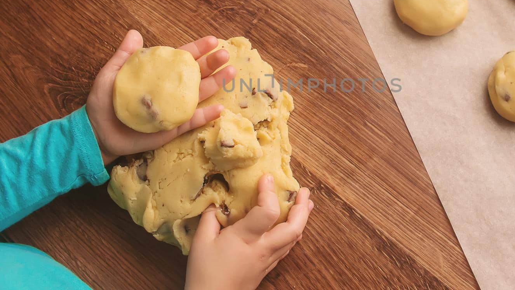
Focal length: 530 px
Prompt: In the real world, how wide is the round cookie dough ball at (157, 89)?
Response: Approximately 2.7 inches

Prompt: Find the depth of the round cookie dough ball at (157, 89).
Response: Approximately 14.6 inches

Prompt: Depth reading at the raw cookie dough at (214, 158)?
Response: Approximately 14.9 inches

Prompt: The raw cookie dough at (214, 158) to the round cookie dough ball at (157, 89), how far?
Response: Approximately 2.5 inches

